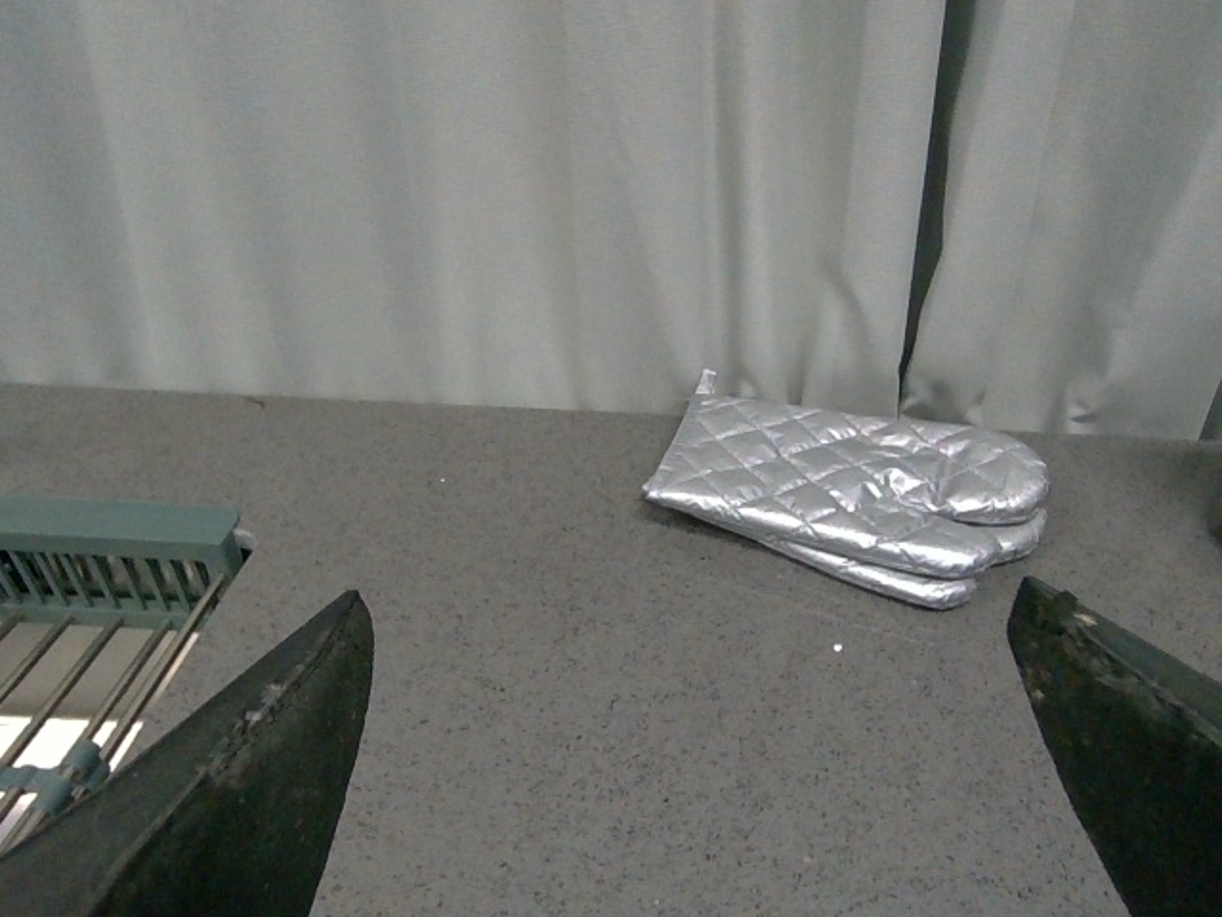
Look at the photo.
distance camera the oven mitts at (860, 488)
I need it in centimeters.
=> 50.9 cm
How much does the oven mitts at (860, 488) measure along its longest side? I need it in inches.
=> 10.0 in
